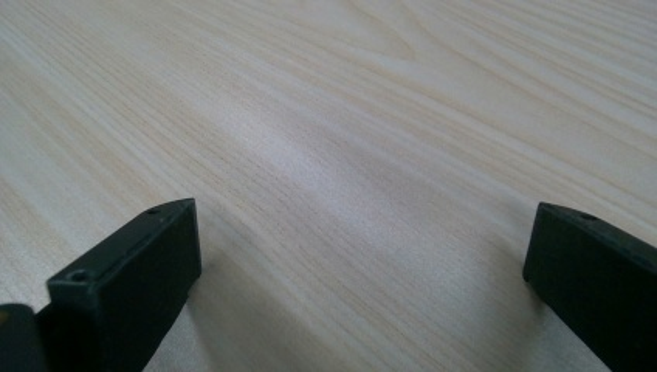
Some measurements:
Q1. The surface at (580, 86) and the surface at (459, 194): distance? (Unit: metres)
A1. ~0.073 m

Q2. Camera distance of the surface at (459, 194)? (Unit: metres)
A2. The surface at (459, 194) sits about 0.109 m away.

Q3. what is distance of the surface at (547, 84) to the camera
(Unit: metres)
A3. Looks like 0.131 m.

